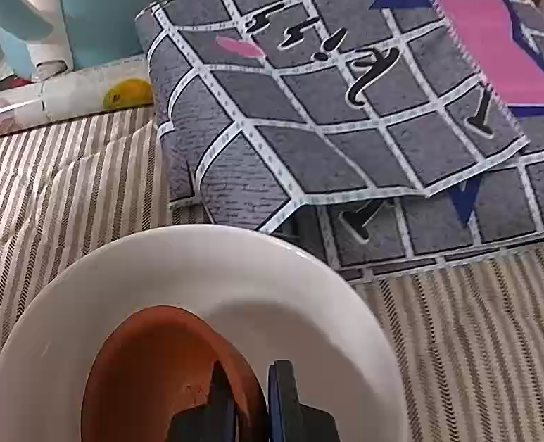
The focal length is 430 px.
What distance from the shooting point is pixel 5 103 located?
0.248 meters

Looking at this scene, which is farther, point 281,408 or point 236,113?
point 236,113

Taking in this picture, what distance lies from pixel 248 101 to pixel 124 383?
12.0cm

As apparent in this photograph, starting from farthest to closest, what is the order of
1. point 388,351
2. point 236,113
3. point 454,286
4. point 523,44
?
point 523,44, point 454,286, point 236,113, point 388,351

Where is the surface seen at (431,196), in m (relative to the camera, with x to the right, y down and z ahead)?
(0.080, -0.013, 0.208)

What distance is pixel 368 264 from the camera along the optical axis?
0.639 ft

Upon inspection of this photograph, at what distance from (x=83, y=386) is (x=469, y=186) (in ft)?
0.655

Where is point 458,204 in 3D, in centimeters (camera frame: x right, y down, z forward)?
(9.5, -1.0, 20.7)

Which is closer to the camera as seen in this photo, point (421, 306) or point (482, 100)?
point (421, 306)

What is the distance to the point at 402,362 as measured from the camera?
6.75 inches

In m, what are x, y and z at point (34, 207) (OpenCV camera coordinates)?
(-0.139, -0.011, 0.228)

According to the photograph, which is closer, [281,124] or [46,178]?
[281,124]

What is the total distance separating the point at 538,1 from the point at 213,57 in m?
0.416

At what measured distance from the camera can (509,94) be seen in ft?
0.697

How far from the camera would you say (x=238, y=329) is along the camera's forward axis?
14.9 centimetres

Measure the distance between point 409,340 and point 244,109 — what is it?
12.0 cm

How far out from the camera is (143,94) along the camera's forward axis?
0.852 feet

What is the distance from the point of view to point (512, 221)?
203 millimetres

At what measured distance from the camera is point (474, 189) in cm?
20.9

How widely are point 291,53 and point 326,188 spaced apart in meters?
0.102

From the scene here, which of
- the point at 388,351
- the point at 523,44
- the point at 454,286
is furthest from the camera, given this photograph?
the point at 523,44

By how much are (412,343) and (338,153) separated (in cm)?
8.8

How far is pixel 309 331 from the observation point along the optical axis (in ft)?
0.440
